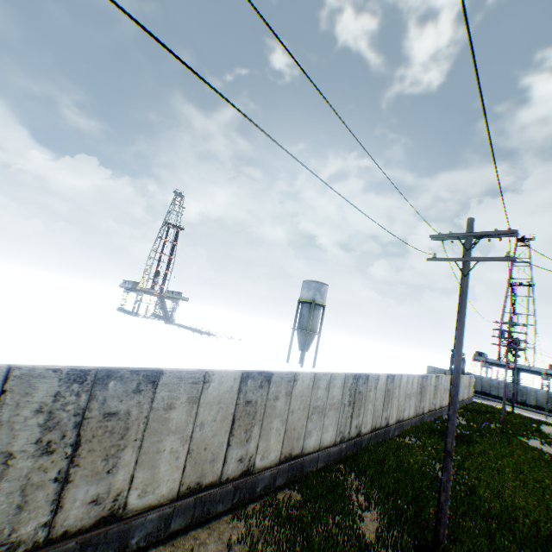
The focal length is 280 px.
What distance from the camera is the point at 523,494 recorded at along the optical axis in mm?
11883

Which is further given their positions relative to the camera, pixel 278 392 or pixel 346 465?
pixel 346 465

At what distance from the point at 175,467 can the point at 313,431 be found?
571 cm

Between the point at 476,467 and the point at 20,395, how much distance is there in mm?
19734

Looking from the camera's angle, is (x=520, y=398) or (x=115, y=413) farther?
(x=520, y=398)

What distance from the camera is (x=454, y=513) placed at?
944cm

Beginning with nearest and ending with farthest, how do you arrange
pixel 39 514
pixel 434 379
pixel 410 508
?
pixel 39 514 → pixel 410 508 → pixel 434 379

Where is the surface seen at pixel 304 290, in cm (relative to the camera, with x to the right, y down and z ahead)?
(430, 218, 4231)

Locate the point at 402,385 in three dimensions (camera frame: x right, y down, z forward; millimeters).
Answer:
(8012, 6973, 17500)

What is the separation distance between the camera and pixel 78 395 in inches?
196

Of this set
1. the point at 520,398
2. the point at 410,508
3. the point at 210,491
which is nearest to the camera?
the point at 210,491

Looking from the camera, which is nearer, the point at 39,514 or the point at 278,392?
the point at 39,514

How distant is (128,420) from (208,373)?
1920 millimetres

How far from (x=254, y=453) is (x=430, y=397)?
20.1m

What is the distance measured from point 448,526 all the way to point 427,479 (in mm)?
4017

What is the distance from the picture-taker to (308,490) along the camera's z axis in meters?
9.49

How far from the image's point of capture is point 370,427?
46.6ft

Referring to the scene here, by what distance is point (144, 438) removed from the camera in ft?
19.2

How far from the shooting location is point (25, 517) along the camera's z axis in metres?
4.51

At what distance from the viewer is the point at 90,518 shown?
17.0 feet

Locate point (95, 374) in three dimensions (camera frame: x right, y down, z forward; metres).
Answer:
(-3.38, 1.85, 5.16)

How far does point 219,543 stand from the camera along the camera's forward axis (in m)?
6.54

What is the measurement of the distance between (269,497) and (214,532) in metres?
1.92
